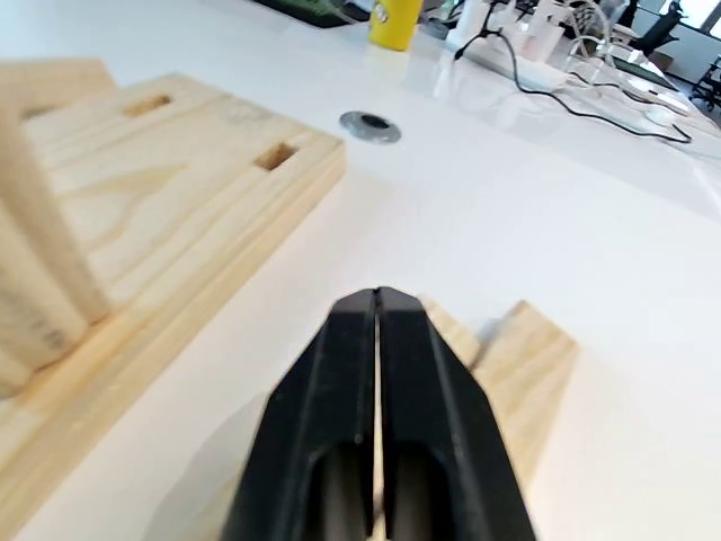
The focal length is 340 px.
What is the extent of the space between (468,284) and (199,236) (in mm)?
144

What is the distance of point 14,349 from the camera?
0.092 m

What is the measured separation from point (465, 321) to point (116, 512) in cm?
15.8

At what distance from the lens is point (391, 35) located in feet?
1.775

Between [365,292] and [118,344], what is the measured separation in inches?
3.29

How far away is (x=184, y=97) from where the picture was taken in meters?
0.230

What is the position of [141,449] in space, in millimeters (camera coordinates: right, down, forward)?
(-73, 53, 111)

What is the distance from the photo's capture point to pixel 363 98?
1.229 feet

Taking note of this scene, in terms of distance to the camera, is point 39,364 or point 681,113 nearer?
point 39,364

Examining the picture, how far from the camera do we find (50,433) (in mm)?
95

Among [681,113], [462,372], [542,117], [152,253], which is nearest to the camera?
[462,372]

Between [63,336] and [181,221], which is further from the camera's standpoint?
[181,221]

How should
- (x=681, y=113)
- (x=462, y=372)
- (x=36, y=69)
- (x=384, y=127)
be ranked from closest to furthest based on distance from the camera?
1. (x=462, y=372)
2. (x=36, y=69)
3. (x=384, y=127)
4. (x=681, y=113)

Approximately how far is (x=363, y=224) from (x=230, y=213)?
0.085 metres

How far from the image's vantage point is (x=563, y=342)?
161 millimetres

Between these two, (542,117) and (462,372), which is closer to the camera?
(462,372)

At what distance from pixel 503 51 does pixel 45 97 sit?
0.661 m

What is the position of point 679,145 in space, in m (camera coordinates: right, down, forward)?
(0.523, -0.235, 0.562)

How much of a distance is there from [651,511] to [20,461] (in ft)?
0.706

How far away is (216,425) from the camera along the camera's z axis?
12.0 cm

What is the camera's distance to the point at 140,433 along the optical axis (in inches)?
4.49

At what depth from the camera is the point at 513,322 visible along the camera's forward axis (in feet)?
0.525

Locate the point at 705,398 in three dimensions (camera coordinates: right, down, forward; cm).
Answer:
(18.3, 6.0, 18.0)
